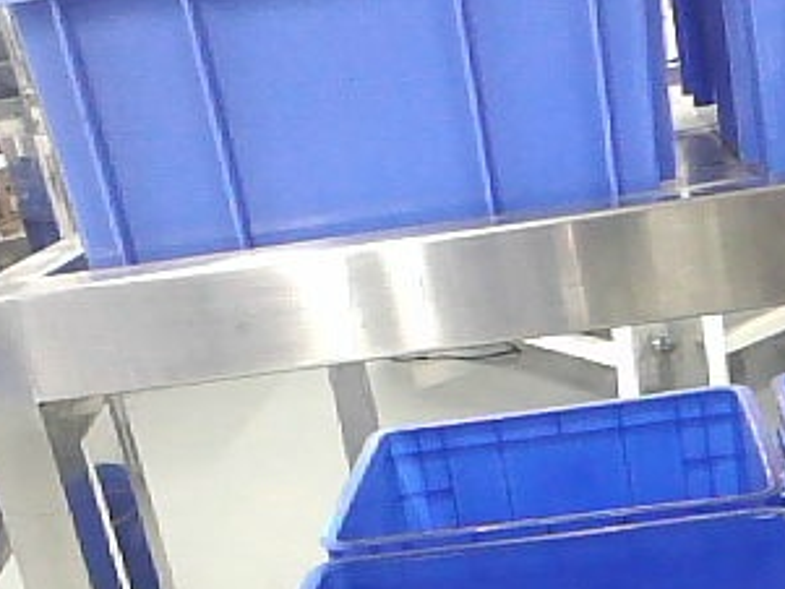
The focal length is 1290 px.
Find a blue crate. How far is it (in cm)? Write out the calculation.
Location: (329, 76)
Edges: (53, 131), (659, 28)
Size in the image = sqrt((659 - 53)^2 + (131 - 28)^2) = 615 px
True size: about 31.6 cm
Distance from the camera = focal length * true size / size in the image = 1290 * 31.6 / 615 = 66.3 cm
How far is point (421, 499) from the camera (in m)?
1.43
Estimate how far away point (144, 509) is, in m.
1.43
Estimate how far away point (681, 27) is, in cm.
86.2
